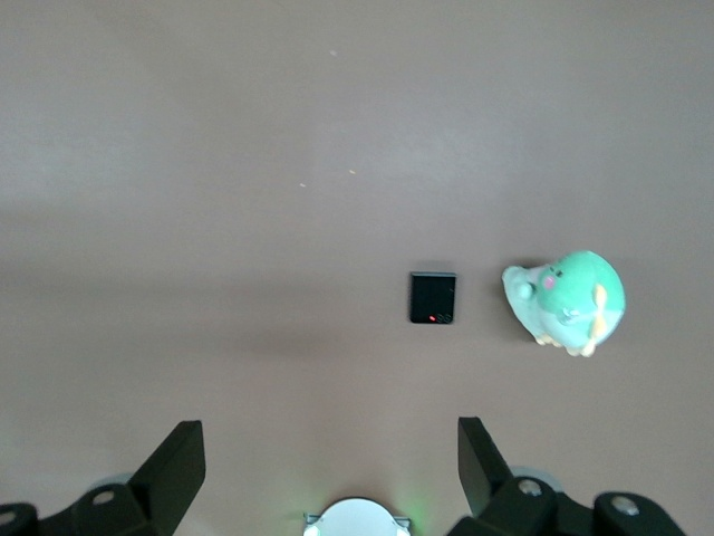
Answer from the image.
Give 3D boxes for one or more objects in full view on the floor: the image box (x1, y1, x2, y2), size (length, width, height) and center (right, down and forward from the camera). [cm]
1. teal plush toy: [502, 251, 626, 357], [11.8, 10.7, 17.9], [27.8, 3.8, 60.3] cm

